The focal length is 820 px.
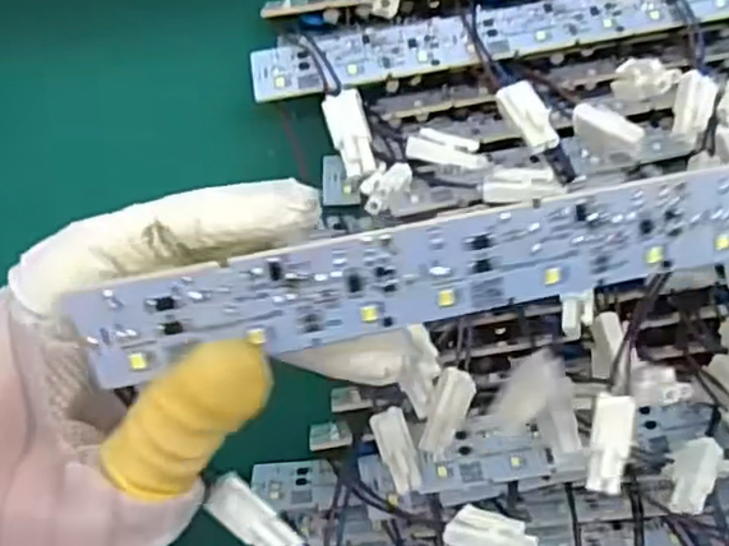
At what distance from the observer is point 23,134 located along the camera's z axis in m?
0.443

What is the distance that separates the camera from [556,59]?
0.966 ft

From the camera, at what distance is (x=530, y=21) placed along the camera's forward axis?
0.279m

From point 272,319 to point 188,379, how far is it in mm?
20

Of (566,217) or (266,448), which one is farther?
(266,448)

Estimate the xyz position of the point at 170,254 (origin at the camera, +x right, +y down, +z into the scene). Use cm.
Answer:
(-3.8, -0.4, 17.1)

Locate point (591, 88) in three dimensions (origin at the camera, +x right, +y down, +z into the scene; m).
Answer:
(0.082, -0.066, 0.287)

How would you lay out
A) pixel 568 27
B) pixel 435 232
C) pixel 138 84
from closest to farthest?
pixel 435 232 → pixel 568 27 → pixel 138 84

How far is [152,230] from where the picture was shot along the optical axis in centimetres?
16.9

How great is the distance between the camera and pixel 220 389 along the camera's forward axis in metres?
0.166

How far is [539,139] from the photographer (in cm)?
23.2

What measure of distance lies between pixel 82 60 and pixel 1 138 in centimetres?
6.4

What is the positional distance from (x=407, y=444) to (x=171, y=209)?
11.6cm

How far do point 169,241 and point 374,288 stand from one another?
0.042 metres

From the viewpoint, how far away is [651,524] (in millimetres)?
283

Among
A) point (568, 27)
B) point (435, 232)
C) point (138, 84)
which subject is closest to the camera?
point (435, 232)

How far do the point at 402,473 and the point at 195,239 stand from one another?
11.3cm

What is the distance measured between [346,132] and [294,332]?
8.8 cm

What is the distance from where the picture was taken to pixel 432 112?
29.5 centimetres

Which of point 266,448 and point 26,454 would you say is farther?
point 266,448

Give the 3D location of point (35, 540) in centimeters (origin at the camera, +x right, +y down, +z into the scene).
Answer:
(-6.5, 5.3, 17.4)

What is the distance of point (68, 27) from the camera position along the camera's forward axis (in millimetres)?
458

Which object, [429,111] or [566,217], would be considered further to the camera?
[429,111]
